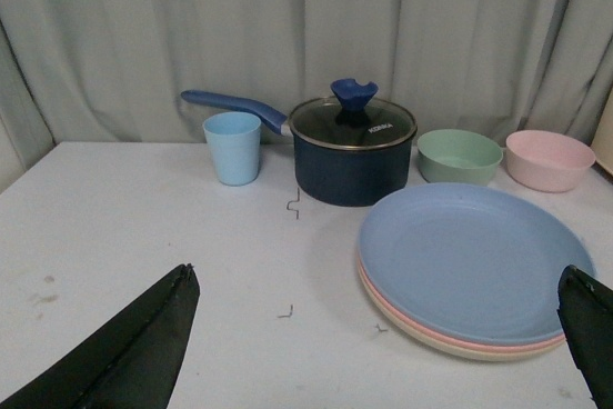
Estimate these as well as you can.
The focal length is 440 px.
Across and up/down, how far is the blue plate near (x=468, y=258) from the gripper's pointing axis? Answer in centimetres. The in-plane displacement from the gripper axis to the blue plate near (x=468, y=258) amounts to 14.1 centimetres right and 24.4 centimetres down.
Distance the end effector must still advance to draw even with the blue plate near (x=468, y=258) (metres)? The along-axis distance from the fingertips to the blue plate near (x=468, y=258) works out to 0.287 metres.
